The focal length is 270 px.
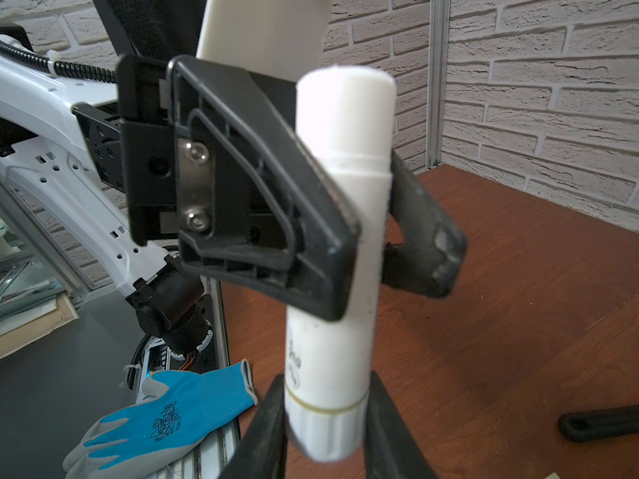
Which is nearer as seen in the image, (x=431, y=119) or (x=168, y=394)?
(x=168, y=394)

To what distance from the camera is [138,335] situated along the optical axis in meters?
0.502

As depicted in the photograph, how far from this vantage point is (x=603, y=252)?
1.446 ft

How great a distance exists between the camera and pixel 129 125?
8.7 cm

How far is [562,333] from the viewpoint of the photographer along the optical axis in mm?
352

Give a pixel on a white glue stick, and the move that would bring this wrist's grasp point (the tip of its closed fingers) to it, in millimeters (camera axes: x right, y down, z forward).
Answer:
(331, 357), offset (2, -23, -32)

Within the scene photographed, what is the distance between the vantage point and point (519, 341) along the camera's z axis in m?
0.356

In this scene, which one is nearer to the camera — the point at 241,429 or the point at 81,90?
the point at 81,90

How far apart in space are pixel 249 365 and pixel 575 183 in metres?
0.715

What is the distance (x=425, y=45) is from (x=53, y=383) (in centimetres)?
104.8

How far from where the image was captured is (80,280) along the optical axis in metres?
0.634

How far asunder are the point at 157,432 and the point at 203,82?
412 millimetres

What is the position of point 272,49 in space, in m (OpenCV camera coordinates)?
(-0.018, -0.068, 0.101)

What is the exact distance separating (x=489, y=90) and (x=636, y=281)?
48.1 cm

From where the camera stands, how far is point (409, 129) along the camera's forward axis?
0.812 m

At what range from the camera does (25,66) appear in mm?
246

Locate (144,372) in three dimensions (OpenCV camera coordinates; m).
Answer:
(-0.277, 0.197, 0.437)

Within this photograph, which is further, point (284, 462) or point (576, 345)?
point (576, 345)
